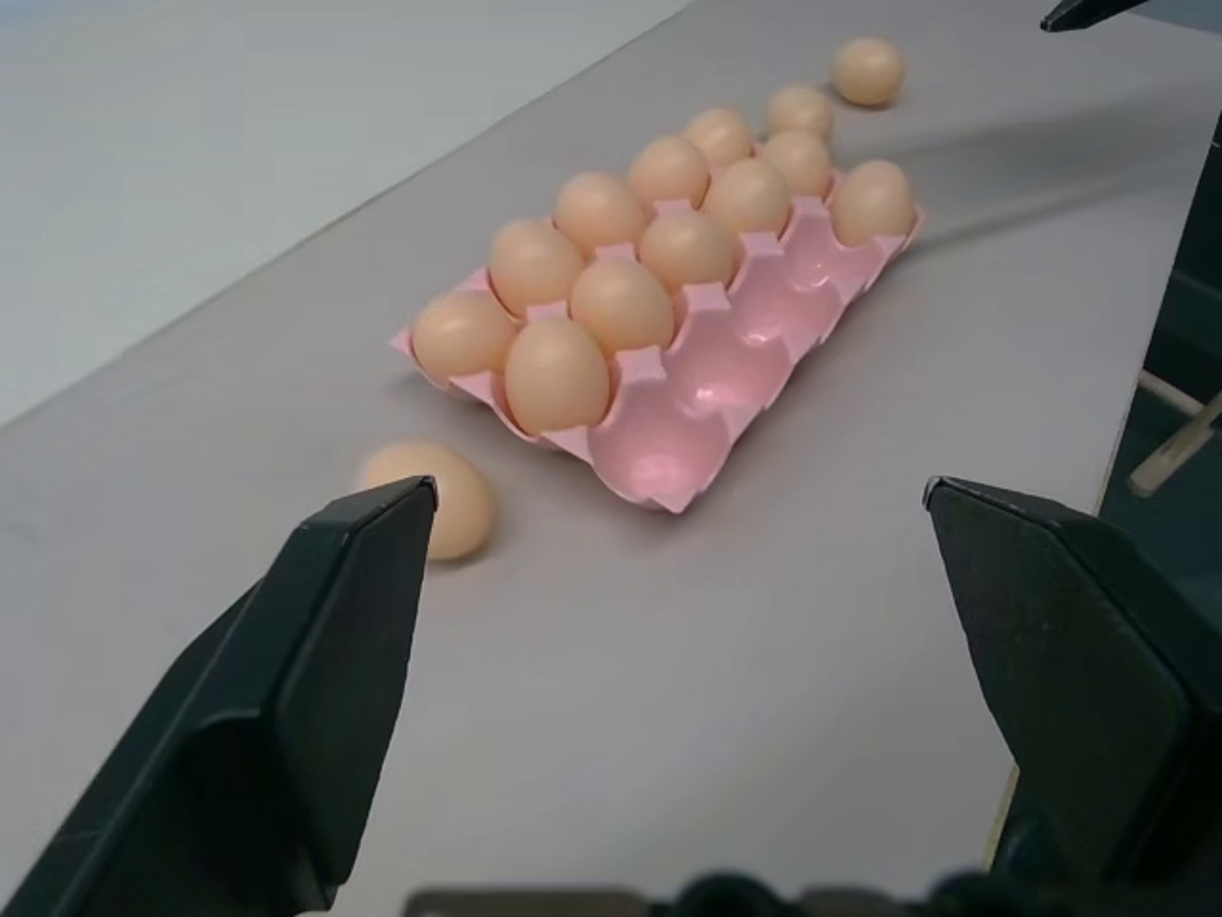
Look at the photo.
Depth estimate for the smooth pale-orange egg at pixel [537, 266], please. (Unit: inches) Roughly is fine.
12 inches
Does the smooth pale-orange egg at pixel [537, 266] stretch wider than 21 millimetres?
yes
